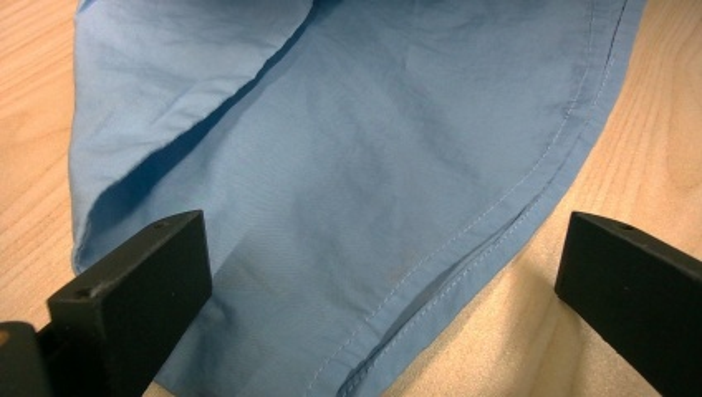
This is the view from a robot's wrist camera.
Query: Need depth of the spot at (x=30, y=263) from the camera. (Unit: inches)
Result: 3.9 inches.
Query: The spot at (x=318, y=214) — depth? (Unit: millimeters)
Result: 104 millimeters.
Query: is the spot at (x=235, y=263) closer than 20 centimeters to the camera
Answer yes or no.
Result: Yes.
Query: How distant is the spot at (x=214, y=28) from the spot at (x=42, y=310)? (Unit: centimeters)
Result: 10.6 centimeters.
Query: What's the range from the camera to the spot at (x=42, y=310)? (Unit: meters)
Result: 0.093 meters.
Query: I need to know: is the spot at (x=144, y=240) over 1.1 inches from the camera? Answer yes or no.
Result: Yes.
